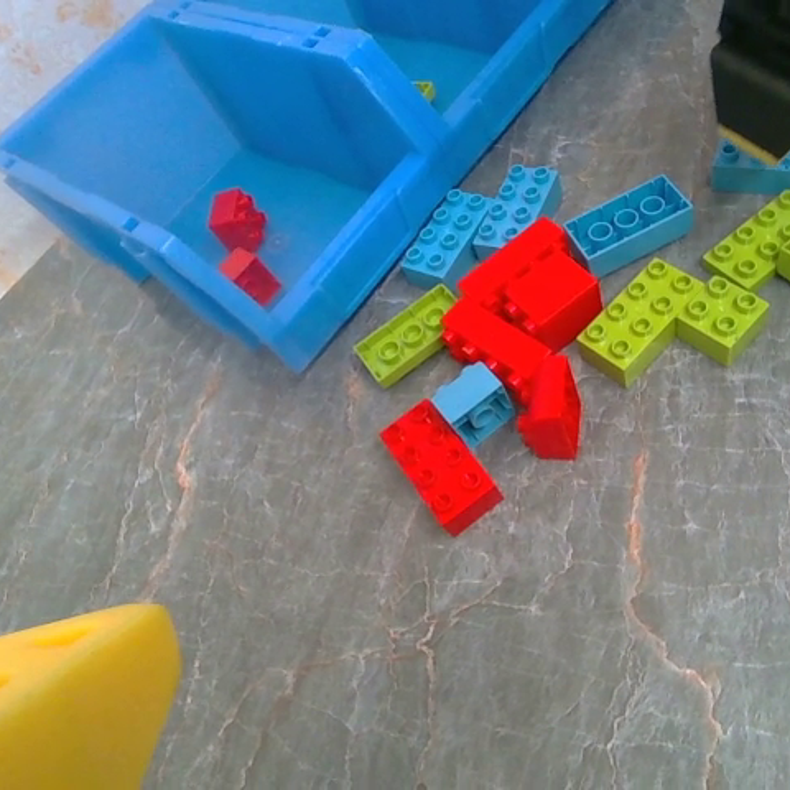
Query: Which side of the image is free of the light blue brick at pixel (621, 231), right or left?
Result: left
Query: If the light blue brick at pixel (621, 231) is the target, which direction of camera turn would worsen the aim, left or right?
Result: left
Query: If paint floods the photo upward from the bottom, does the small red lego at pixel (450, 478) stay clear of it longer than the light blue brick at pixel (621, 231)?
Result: no
